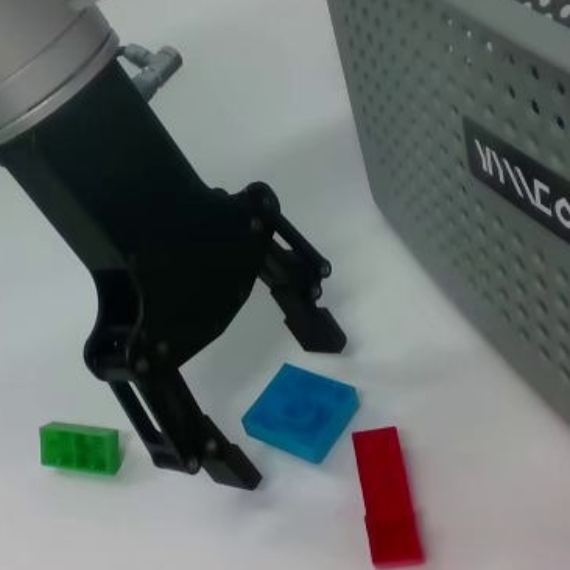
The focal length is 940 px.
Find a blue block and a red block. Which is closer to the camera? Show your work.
Blue block: pixel (301, 413), depth ≈ 35.1 cm
Red block: pixel (391, 522), depth ≈ 30.7 cm
Depths: 30.7 < 35.1
Answer: red block
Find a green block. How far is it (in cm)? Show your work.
Location: (69, 447)
Edge pixels: (77, 471), (82, 426)
Size in pixels = √((82 − 77)² + (471 − 426)²) = 45 px
Physical size ≈ 1.8 cm
Distance from the camera = focal length × physical size ÷ size in pixels = 940 × 1.8 ÷ 45 = 37.6 cm
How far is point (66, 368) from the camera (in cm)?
42.3
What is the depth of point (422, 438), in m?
0.338
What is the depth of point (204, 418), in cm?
31.4
